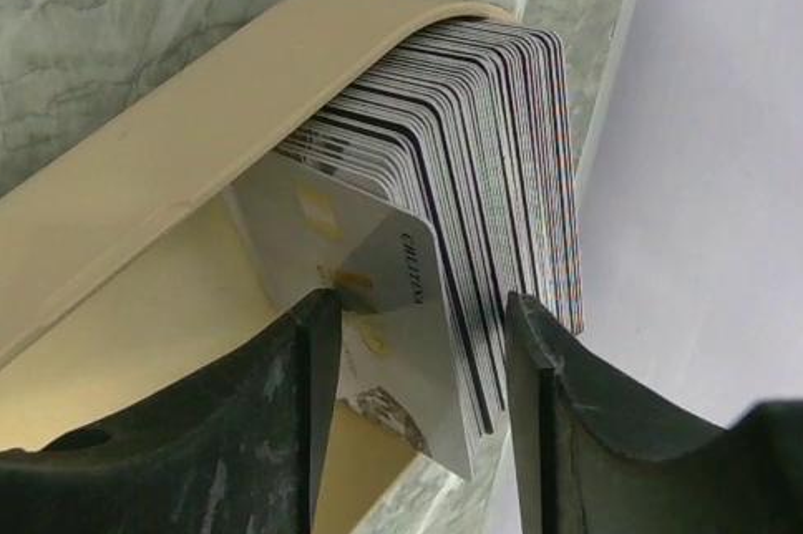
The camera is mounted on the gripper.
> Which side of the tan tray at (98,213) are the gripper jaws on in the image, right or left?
right
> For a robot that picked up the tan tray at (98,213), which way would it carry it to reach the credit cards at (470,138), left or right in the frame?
right
